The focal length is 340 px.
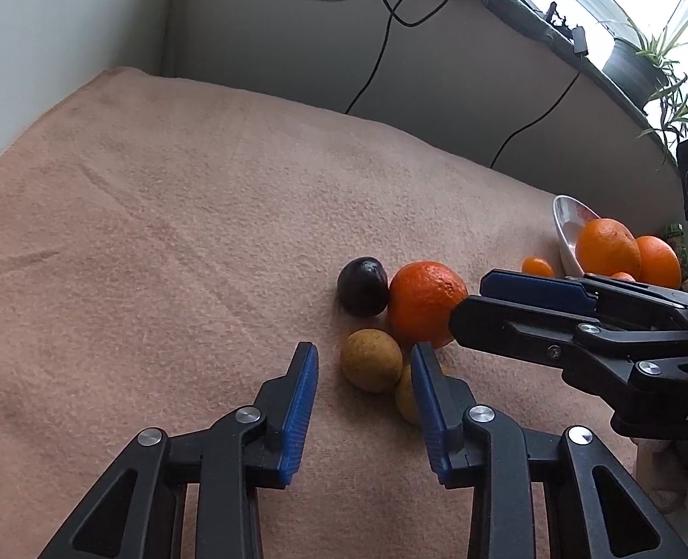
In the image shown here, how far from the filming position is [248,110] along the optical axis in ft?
0.75

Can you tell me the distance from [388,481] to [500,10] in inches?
18.82

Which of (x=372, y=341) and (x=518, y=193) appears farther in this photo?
(x=518, y=193)

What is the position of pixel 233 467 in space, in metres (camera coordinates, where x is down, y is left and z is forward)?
(0.041, 0.025, 0.062)

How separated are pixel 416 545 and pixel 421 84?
1.484ft

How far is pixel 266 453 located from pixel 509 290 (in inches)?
5.12

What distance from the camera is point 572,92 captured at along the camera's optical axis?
1.187ft

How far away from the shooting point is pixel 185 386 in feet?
0.35

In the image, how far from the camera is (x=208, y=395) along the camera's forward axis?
0.11 m

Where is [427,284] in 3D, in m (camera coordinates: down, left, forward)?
(0.002, -0.035, 0.138)

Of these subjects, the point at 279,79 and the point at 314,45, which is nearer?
the point at 314,45

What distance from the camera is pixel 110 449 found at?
0.08 meters

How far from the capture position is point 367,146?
0.25 m

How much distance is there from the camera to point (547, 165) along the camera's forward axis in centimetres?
47.2

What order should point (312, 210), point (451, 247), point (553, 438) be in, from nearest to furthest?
point (553, 438)
point (312, 210)
point (451, 247)

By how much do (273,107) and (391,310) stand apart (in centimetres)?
19.7

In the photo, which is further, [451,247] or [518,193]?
[518,193]

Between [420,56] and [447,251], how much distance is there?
0.947 ft

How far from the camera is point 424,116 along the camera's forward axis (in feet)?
1.33

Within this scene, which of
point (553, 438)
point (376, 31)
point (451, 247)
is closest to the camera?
point (553, 438)

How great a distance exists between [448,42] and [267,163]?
307 millimetres

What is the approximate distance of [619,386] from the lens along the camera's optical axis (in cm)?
6.2

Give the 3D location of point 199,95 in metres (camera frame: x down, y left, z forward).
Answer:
(-0.144, 0.118, 0.220)
